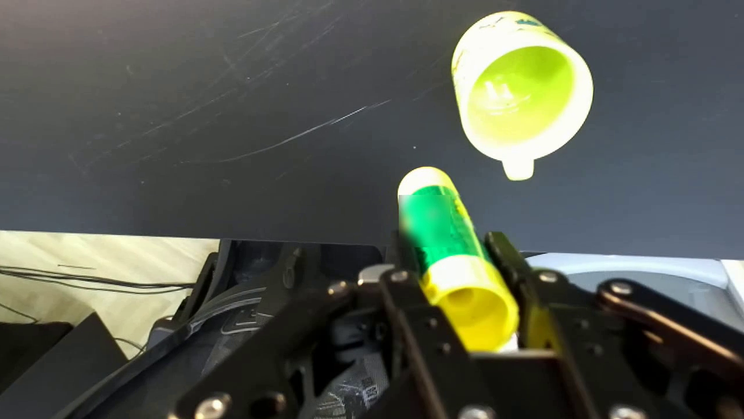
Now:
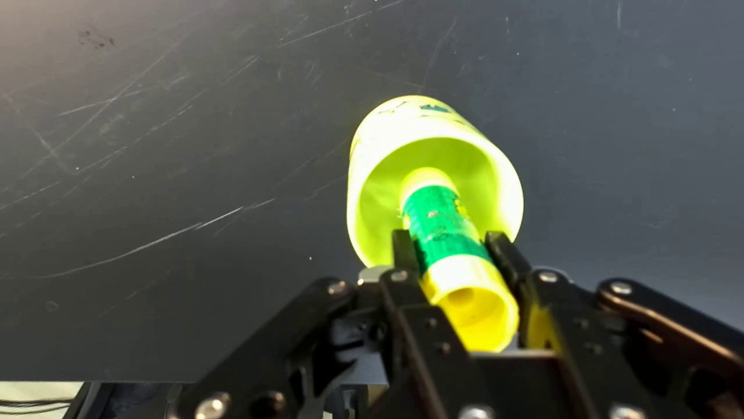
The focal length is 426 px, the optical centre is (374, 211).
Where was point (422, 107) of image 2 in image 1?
[517, 22]
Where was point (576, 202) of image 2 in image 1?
[639, 101]
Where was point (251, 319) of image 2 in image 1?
[366, 196]
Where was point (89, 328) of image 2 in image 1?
[251, 200]
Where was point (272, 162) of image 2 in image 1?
[391, 70]
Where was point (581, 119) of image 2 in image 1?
[650, 27]
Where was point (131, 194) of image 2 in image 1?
[285, 98]
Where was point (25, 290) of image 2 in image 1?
[209, 170]
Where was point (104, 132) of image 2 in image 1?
[269, 49]
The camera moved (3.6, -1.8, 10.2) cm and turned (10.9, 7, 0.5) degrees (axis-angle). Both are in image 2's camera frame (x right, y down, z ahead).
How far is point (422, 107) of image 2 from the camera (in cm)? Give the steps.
Match in image 1: (517, 22)
Lens distortion: small
Without the rotation = (517, 22) rotated by (-10.9, -7, -0.5) degrees = (453, 116)
Shift in x = 453 - 422 = 31 px
Pixels from centre = 453 - 374 = 79 px
Depth = (focal length * move right - pixels from centre * move ahead) / shift = (426 * 3.6 - 79 * 10.2) / 31 = (1533.6 - 805.8) / 31 = 727.8 / 31 = 23.5 cm
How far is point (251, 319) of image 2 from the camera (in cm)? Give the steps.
Match in image 1: (366, 196)
Lens distortion: small
Without the rotation = (366, 196) rotated by (-10.9, -7, -0.5) degrees = (313, 278)
Shift in x = 313 - 251 = 62 px
Pixels from centre = 313 - 374 = -61 px
Depth = (focal length * move right - pixels from centre * move ahead) / shift = (426 * 3.6 - (-61) * 10.2) / 62 = (1533.6 - (-622.2)) / 62 = 2155.8 / 62 = 34.8 cm
